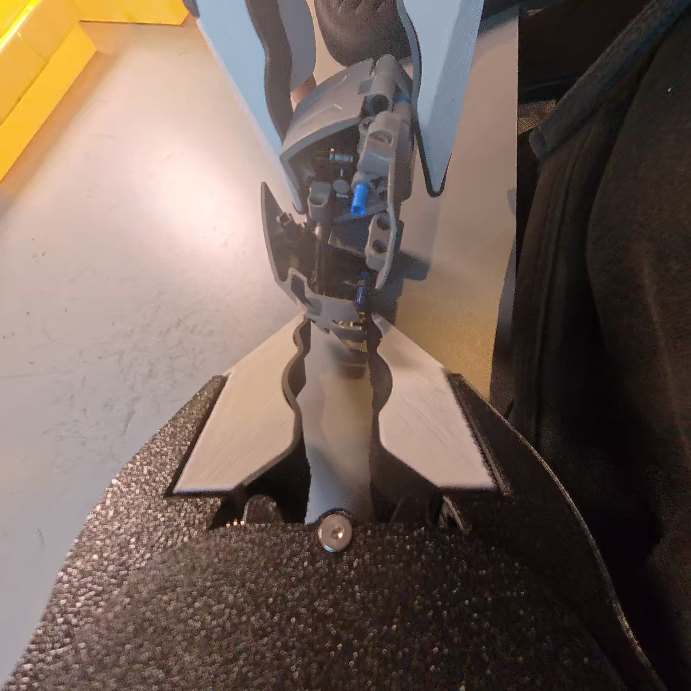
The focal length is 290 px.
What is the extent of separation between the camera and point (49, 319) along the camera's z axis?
0.226 meters

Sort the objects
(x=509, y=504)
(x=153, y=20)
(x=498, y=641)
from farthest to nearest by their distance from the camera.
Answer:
(x=153, y=20) > (x=509, y=504) > (x=498, y=641)

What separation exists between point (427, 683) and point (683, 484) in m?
0.066

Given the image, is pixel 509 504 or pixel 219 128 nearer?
pixel 509 504

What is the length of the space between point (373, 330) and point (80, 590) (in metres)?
0.106

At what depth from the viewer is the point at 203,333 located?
183 millimetres

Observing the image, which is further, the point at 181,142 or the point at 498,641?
the point at 181,142

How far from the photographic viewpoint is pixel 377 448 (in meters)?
0.075

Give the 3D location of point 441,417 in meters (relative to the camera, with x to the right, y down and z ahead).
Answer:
(0.026, 0.020, 0.080)

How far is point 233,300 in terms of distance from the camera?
0.603 ft

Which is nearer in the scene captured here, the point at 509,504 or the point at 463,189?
the point at 509,504

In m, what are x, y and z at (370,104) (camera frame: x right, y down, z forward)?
(0.007, -0.071, 0.086)

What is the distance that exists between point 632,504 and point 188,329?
0.699 feet

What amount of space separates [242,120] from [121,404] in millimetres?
224

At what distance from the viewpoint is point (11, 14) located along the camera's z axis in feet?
1.115

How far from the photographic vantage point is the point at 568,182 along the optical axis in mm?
101

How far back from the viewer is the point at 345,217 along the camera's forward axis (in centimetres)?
10.1

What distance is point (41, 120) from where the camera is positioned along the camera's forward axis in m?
0.305

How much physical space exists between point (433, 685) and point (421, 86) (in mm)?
130

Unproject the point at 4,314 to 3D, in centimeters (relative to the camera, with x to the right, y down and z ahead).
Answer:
(-28.2, -2.6, 24.2)

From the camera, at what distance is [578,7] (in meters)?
0.223

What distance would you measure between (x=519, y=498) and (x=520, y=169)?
16.8 cm

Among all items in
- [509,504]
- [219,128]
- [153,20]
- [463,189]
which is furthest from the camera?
[153,20]
